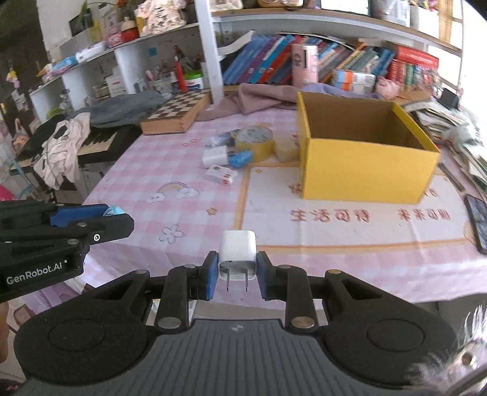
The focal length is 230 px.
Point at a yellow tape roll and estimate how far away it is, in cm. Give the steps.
Pixel: (257, 139)
Opposite edges: (235, 146), (274, 141)
Size in pixels = √((274 − 235)² + (146 − 141)²) = 39 px
Actual size ≈ 8.3 cm
Depth = focal length × actual size ÷ size in pixels = 230 × 8.3 ÷ 39 = 48.9 cm
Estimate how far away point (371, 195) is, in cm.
34.0
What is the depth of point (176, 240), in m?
0.351
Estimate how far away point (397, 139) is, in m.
0.402
